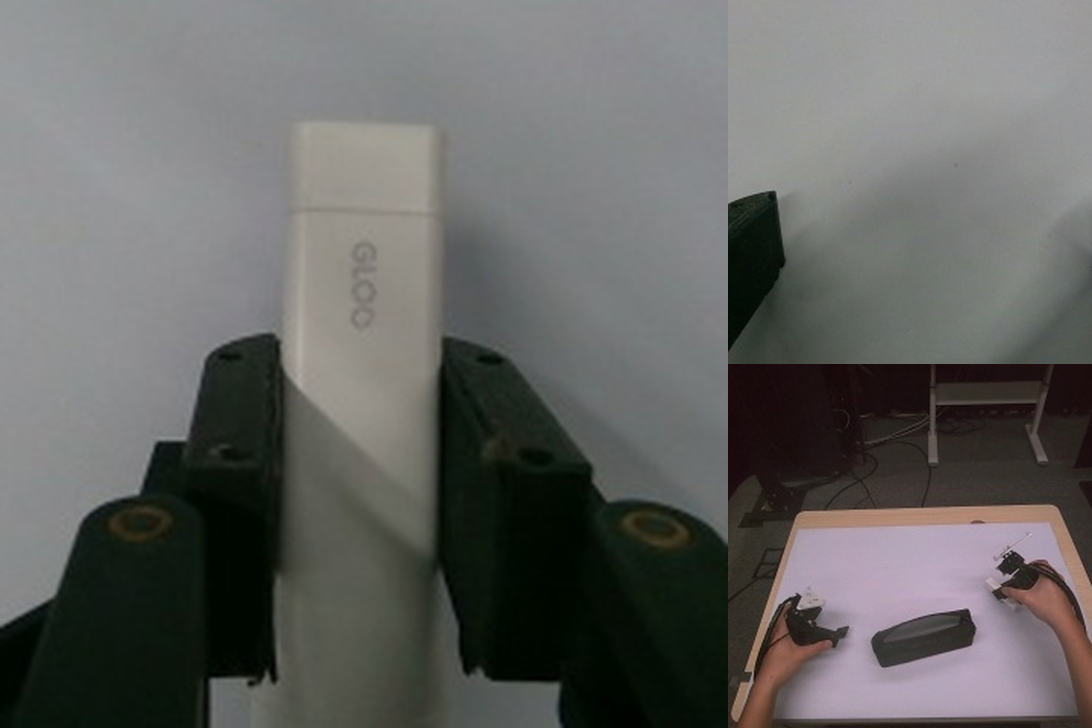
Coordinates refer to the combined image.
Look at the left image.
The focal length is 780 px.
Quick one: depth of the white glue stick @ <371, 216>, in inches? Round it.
Seen from the camera, the white glue stick @ <371, 216> lies at a depth of 4 in.
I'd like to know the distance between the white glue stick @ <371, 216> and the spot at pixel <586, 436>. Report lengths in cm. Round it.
The straight-line distance between the white glue stick @ <371, 216> and the spot at pixel <586, 436> is 7 cm.
